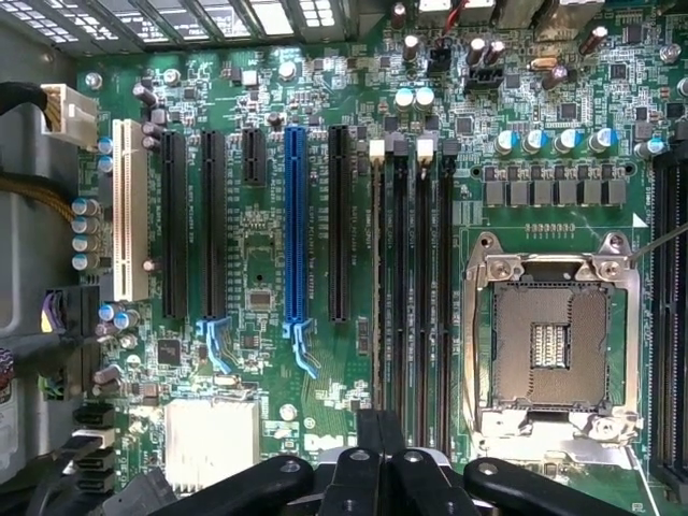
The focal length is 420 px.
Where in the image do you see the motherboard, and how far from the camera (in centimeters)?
[259, 241], 20.7 centimeters

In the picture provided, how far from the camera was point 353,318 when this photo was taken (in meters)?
0.203

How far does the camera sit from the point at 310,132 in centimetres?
20.4

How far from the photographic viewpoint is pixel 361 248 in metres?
0.202

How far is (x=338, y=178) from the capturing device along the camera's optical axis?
19.4 cm

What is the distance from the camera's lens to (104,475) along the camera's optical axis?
0.696 feet

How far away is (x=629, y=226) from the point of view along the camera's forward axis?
18.8 cm

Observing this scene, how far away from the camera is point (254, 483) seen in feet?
0.288

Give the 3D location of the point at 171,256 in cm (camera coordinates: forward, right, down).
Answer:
(20.4, -8.3, -0.3)

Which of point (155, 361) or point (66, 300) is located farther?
point (155, 361)

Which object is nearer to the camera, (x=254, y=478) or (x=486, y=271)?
(x=254, y=478)

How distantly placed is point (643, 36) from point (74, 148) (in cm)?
27.7

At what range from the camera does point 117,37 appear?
0.647ft

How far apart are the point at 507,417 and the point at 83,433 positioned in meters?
0.208

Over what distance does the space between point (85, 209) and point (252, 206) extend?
0.272ft

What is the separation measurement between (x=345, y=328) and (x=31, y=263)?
0.494 ft

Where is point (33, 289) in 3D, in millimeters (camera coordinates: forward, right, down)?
(197, -146, 13)
